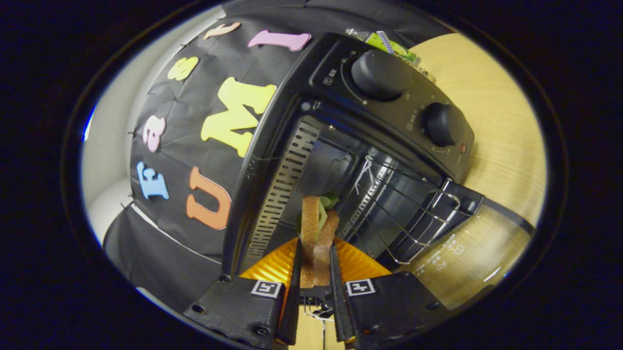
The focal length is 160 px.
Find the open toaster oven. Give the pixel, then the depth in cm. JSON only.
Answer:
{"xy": [389, 121], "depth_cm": 8.0}

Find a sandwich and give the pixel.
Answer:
(316, 233)

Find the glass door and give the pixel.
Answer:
[467, 253]

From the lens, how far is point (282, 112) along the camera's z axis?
7.6cm

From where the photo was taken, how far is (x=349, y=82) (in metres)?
0.07

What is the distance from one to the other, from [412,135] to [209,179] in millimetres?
782

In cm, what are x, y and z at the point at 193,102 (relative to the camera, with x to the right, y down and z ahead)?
(-64.4, -47.6, 54.5)

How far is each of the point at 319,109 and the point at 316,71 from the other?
26 mm

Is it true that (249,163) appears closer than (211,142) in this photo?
Yes

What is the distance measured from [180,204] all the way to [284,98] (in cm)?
99.9

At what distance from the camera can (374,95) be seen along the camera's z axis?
0.07 m

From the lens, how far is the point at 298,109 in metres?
0.08

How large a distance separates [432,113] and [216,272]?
41.33 inches

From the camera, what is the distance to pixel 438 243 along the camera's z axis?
0.371ft

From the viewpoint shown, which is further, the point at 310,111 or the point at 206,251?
the point at 206,251

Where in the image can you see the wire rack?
[404,204]

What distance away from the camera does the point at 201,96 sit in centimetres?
53.7

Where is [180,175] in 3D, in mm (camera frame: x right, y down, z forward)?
(-745, -36, 642)

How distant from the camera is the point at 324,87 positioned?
2.75 inches

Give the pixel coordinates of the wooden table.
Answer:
(501, 121)

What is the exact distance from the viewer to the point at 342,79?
6.8 centimetres

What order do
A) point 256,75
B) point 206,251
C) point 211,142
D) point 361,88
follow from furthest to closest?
point 206,251 → point 211,142 → point 256,75 → point 361,88
